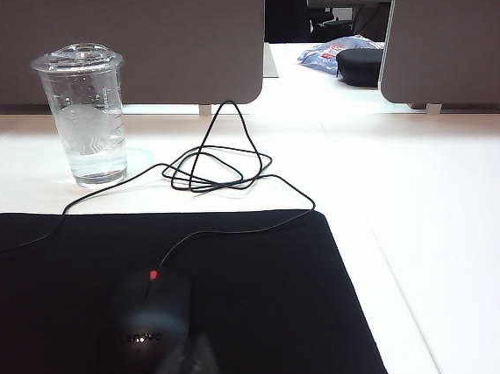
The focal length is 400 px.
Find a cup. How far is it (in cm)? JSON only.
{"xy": [79, 74], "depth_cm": 40.7}
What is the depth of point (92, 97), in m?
0.424
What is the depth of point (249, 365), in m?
0.262
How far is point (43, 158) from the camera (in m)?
0.559
